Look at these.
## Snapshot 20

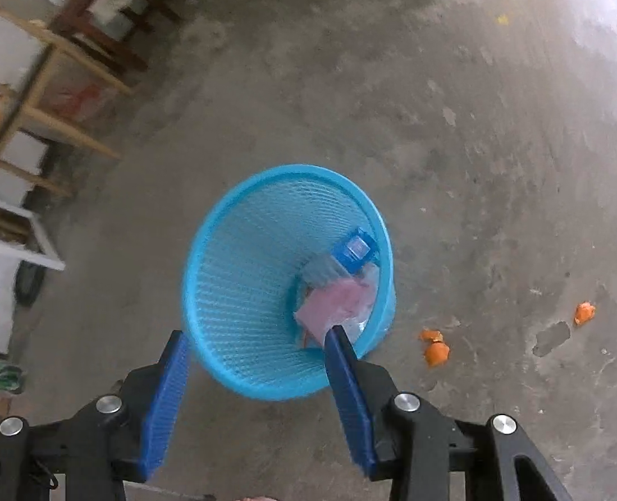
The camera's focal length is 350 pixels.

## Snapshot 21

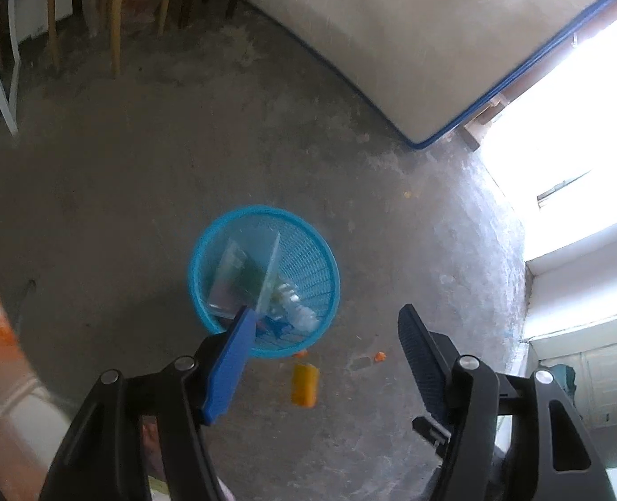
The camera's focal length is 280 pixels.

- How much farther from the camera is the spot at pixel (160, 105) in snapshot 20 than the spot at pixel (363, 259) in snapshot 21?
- 7.9 inches.
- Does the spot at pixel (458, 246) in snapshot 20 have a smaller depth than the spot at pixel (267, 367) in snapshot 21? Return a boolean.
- True
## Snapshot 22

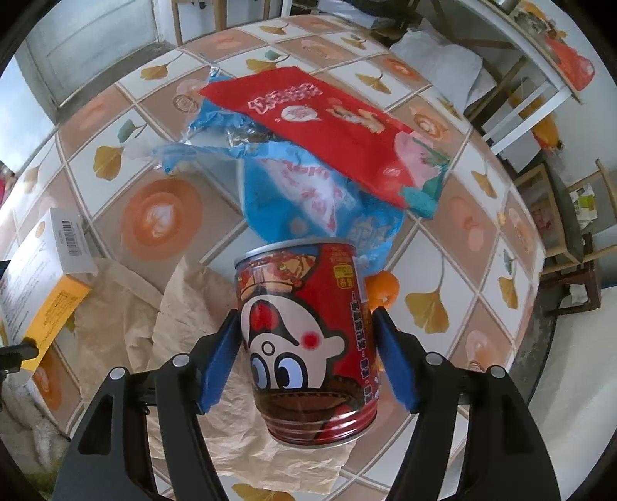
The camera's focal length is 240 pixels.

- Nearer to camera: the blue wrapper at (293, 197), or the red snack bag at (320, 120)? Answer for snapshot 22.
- The blue wrapper.
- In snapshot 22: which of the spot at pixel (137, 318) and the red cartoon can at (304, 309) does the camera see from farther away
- The spot at pixel (137, 318).
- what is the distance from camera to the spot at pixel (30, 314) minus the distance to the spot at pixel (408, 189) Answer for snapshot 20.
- 20.8 inches.
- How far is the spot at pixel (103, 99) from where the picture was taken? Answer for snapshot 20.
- 46.0 inches.
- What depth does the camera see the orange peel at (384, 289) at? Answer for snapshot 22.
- 5.2 inches.
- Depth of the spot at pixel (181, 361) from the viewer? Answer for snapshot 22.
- 2.8 inches.
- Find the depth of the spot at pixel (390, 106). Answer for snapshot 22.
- 8.9 inches.
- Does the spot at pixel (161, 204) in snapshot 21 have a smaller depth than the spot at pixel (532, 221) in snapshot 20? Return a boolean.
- False
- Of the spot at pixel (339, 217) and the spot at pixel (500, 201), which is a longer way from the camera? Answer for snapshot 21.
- The spot at pixel (500, 201).
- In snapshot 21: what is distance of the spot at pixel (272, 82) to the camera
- 34.2 inches.
